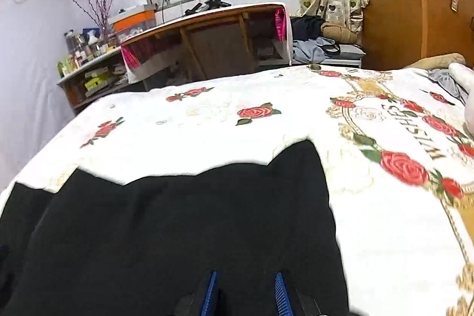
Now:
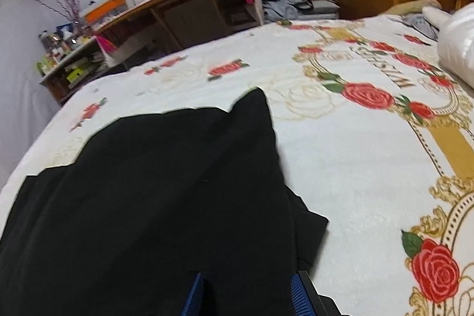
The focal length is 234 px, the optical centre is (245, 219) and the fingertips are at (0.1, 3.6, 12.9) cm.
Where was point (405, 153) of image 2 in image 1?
[438, 241]
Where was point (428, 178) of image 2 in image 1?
[456, 268]
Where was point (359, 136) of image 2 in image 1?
[397, 218]
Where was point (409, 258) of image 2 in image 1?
out of view
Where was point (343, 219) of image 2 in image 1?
[379, 312]
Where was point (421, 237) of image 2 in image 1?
out of view
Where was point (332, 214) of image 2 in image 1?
[370, 307]
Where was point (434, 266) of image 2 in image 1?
out of view
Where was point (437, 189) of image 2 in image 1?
[462, 278]
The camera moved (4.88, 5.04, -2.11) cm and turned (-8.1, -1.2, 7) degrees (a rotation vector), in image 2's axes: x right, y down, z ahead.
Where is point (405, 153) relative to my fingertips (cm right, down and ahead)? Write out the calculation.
Match in image 1: (438, 241)
Lens distortion: too large to triangulate
Depth ~ 24.5 cm
Right of the camera ~ 20.9 cm
Down from the camera ~ -8.6 cm
Offset = (right, down, depth) - fingertips = (20.9, -8.6, 24.5) - (0.1, 3.6, 12.9) = (20.8, -12.2, 11.6) cm
Between the fingers? no
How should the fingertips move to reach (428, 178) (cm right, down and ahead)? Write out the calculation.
Match in image 1: (456, 268)
Lens distortion: too large to triangulate
Depth ~ 21.9 cm
Right of the camera ~ 22.5 cm
Down from the camera ~ -5.0 cm
Offset = (right, down, depth) - fingertips = (22.5, -5.0, 21.9) - (0.1, 3.6, 12.9) = (22.4, -8.6, 9.0) cm
Between the fingers? no
